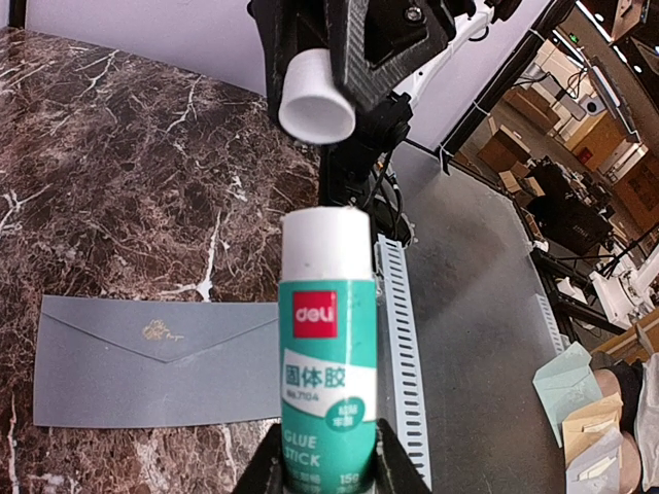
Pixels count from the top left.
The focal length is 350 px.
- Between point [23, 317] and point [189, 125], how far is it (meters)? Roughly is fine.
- 0.33 m
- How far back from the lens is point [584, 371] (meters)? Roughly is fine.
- 0.49 m
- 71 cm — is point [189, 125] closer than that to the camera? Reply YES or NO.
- YES
